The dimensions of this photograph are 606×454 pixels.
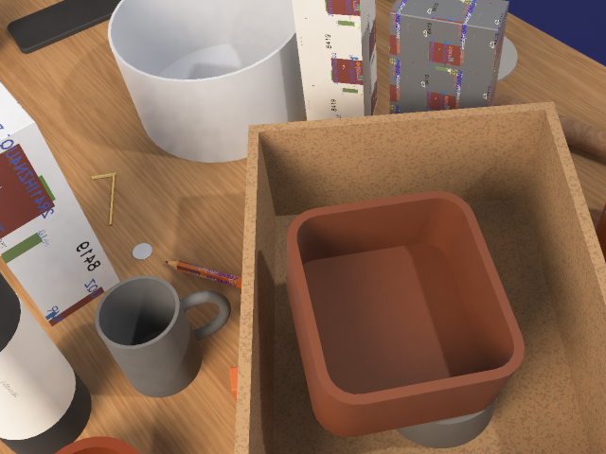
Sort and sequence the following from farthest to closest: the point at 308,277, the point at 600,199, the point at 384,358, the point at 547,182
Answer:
the point at 600,199 → the point at 547,182 → the point at 308,277 → the point at 384,358

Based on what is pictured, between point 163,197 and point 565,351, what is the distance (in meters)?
0.413

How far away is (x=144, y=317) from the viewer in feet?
2.072

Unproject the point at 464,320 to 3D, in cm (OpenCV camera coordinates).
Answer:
(12.5, 7.2, 56.6)

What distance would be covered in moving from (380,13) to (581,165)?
32.5 centimetres

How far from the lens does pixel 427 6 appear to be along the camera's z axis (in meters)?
0.623

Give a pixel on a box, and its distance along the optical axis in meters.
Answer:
(16, 196), 0.558 meters

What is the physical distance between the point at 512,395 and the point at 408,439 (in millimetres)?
92

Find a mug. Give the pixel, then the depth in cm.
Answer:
(144, 321), 63.5 cm

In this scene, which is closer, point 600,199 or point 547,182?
point 547,182

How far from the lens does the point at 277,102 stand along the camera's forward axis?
2.445 feet

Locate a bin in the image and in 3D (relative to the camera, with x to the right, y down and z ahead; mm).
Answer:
(398, 312), at (74, 66, 567)

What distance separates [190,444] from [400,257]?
22.6cm

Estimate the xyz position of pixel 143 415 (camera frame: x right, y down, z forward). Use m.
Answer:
(-0.132, 0.157, 0.610)

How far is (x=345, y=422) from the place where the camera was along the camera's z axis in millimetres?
490

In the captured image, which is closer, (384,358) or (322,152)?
(384,358)

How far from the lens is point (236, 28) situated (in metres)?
0.873

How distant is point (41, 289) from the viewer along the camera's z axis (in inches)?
24.97

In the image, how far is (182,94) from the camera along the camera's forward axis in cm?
70.0

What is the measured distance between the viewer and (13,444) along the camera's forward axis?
57.4 centimetres
